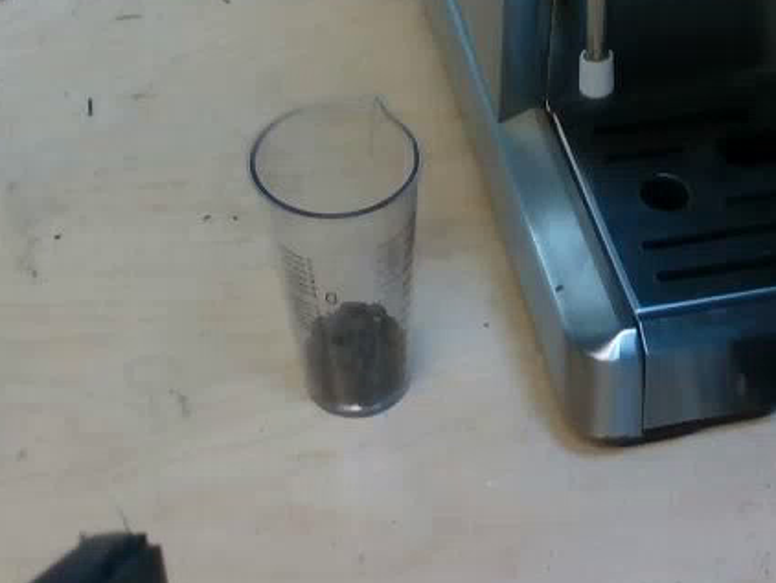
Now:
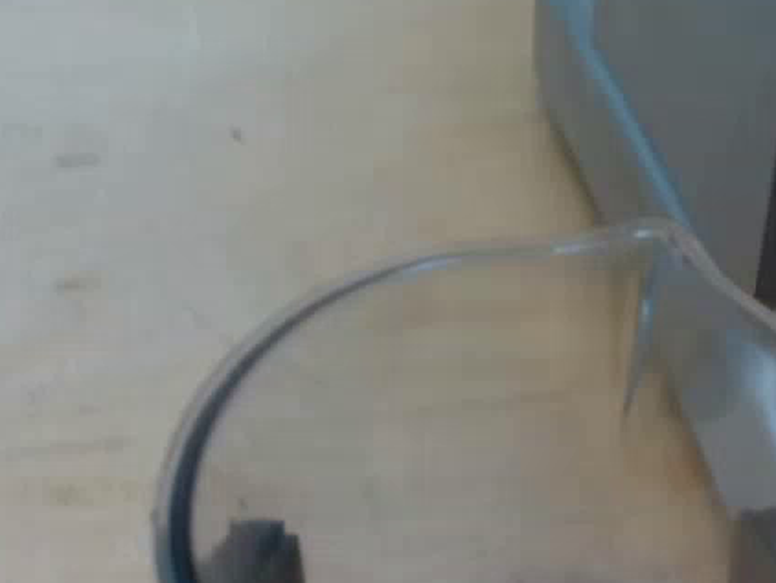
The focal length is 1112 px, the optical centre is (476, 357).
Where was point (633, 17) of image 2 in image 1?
out of view
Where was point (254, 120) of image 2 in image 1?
out of view
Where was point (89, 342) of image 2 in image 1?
[154, 130]
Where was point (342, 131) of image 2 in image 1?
[293, 2]
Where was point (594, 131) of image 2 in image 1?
[440, 15]
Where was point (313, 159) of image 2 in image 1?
[276, 20]
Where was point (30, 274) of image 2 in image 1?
[112, 89]
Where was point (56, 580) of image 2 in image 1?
[158, 247]
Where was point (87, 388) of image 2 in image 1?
[157, 155]
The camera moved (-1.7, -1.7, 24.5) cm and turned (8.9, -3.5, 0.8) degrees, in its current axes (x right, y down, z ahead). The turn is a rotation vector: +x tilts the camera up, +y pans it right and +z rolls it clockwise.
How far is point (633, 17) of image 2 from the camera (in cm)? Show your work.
Match in image 1: out of view, so can't triangulate
Estimated depth ≈ 25.7 cm
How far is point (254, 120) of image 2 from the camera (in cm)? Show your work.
Match in image 1: out of view, so can't triangulate
Estimated depth ≈ 36.7 cm
